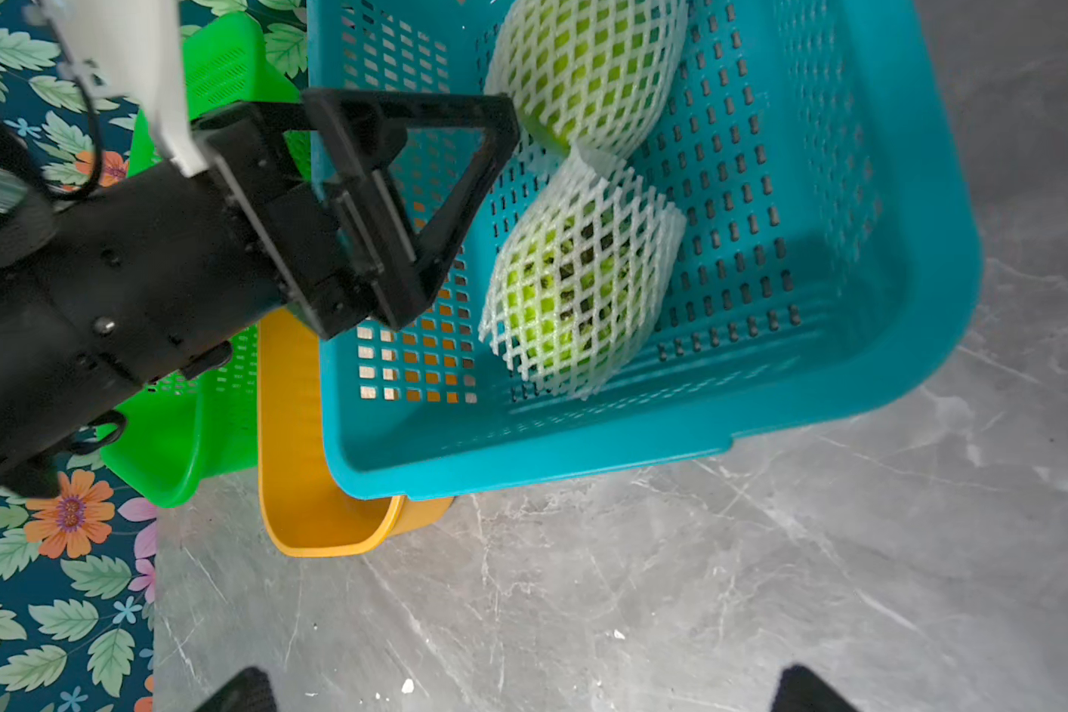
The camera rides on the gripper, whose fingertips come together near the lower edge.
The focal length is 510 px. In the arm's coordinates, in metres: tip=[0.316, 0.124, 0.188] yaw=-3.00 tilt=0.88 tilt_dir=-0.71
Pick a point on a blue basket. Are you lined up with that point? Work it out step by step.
Blue basket: at (625, 450)
Spot straight below the gripper: (755, 576)
Error right in the image ≈ -0.010 m
Error up in the image ≈ 0.048 m
Image right, in the arm's axes = (cos(yaw), sin(yaw)) = (cos(-3.00), sin(-3.00)) = (-0.990, -0.141)
Image up, in the arm's axes = (-sin(yaw), cos(yaw)) = (0.141, -0.990)
Move = error right × image right + error up × image up = -0.010 × (-0.990, -0.141) + 0.048 × (0.141, -0.990) = (0.017, -0.046) m
Goal = tip + move = (0.316, 0.124) + (0.017, -0.046) = (0.333, 0.078) m
Length of the move = √(0.017² + (-0.046)²) = 0.049 m
Lined up (within 0.02 m)? 0.049 ≥ 0.02, so no
